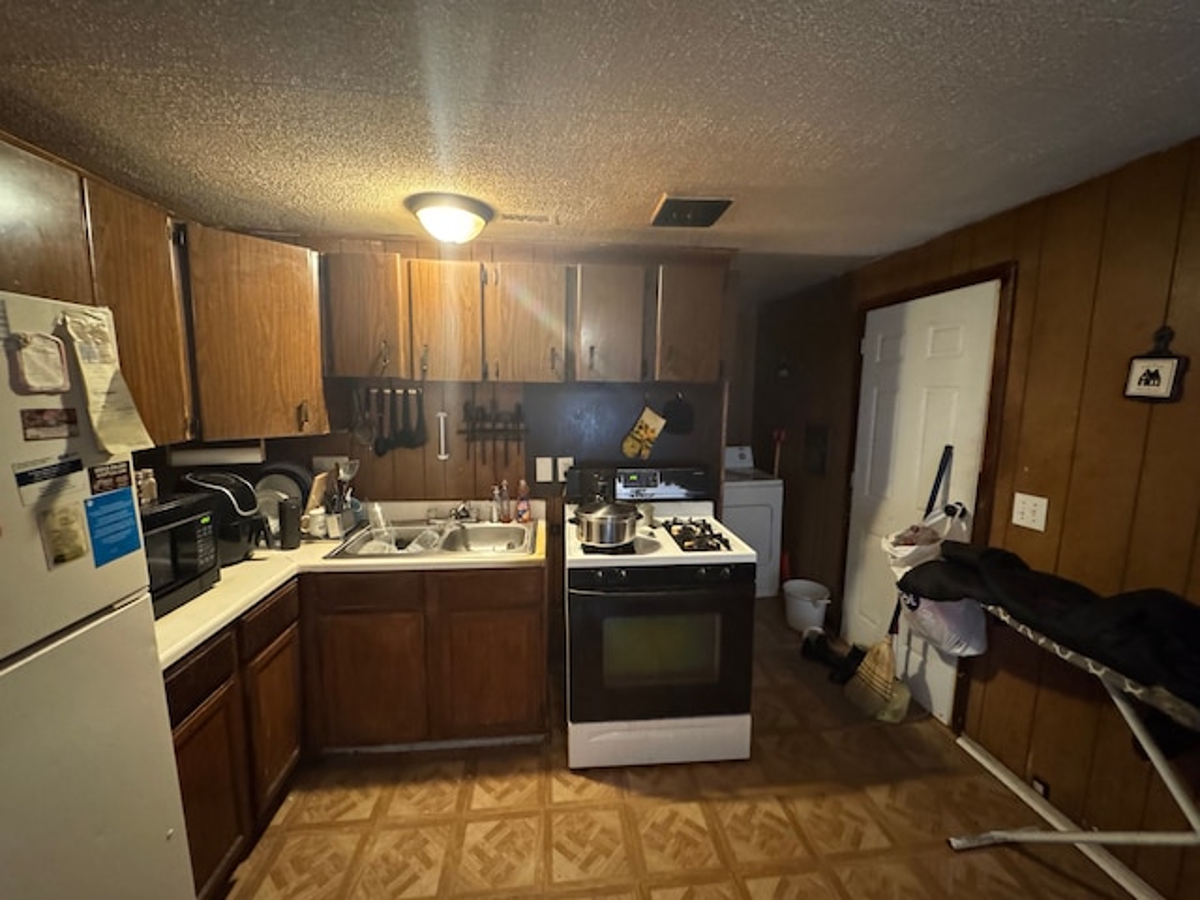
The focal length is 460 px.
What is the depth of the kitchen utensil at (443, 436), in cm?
242.6
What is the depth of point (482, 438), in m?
2.44
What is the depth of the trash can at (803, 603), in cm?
302.0
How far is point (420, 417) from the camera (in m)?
2.41
